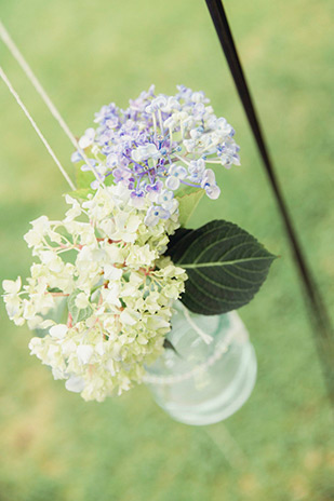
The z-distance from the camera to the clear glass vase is 67.6 cm.
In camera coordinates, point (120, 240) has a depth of 50.1 cm.
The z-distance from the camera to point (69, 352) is 49.6 cm.
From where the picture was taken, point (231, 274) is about 55.9 cm away.
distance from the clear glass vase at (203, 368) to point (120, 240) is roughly 20.8 cm
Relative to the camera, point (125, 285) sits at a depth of 49.1 cm.
